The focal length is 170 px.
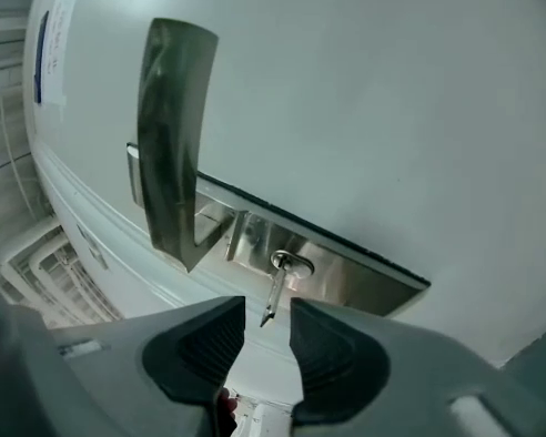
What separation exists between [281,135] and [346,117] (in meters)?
0.037

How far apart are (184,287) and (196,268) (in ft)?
0.178

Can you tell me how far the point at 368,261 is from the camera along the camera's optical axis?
11.3 centimetres

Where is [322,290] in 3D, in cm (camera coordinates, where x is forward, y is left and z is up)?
(14.1, -4.4, -6.4)

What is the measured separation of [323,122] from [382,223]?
0.074 meters

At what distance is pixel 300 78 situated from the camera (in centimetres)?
7.1

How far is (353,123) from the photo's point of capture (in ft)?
0.251

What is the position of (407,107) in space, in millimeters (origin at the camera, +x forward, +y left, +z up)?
(63, -70, 56)

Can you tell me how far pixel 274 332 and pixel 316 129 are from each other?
244 millimetres

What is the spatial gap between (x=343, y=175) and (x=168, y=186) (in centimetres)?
9.0

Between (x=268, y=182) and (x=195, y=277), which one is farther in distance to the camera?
(x=195, y=277)

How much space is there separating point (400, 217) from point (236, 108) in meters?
0.123

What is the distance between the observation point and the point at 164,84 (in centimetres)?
3.7

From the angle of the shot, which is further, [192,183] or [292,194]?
[292,194]

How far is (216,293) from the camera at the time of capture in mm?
203

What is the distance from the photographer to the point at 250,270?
0.166 metres

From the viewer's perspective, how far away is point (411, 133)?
0.069 metres

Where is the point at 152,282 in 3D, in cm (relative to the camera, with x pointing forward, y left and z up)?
(24.1, 20.5, -11.1)

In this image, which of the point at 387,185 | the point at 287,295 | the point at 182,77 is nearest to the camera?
the point at 182,77

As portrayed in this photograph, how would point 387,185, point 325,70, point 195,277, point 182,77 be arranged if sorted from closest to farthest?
point 182,77 < point 325,70 < point 387,185 < point 195,277

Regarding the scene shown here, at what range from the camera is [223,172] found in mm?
112

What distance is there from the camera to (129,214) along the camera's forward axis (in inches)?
7.38

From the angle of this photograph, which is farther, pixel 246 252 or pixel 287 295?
pixel 287 295
